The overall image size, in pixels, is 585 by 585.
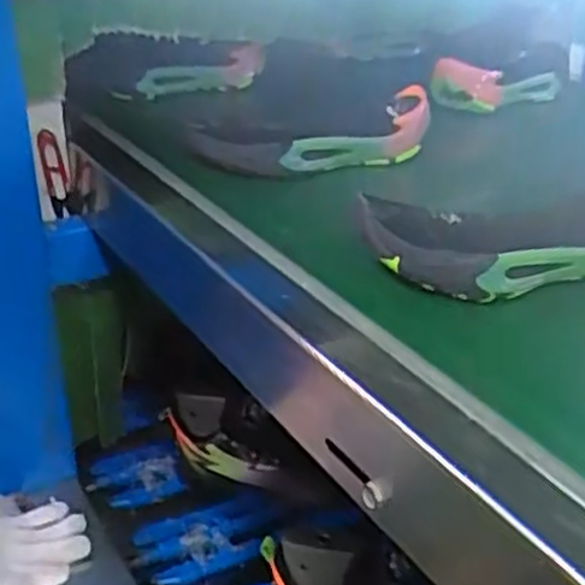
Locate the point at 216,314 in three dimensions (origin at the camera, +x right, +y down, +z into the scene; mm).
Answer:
(-55, 16, 602)

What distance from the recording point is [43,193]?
0.857m

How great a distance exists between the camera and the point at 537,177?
1.171m

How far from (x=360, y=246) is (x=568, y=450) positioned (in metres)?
0.210

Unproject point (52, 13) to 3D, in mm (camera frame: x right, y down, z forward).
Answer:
(-218, -252, 766)

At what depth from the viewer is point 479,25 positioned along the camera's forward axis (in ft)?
3.648

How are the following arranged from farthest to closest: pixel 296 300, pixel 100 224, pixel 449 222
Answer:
pixel 100 224, pixel 449 222, pixel 296 300

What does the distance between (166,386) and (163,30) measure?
394mm

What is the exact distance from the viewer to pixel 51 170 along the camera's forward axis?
32.95 inches

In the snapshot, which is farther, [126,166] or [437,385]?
[126,166]

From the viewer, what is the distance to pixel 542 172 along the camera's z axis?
1.170 meters

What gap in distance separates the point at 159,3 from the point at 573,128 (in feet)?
1.909

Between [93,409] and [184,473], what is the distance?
14.6 cm

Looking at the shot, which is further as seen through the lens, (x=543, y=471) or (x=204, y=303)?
(x=204, y=303)

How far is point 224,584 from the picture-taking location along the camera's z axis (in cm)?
87.1

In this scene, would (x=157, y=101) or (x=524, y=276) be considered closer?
(x=524, y=276)

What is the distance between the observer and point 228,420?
93.9 cm

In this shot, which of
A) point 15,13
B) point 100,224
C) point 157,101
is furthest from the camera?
point 157,101

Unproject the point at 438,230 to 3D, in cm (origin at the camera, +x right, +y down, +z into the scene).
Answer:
(10.8, -4.5, 61.1)

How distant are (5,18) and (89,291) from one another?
28.6 centimetres

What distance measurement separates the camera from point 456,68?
2.972ft

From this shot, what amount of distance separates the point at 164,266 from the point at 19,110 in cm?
22.8

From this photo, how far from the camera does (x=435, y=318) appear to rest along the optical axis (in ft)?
1.866
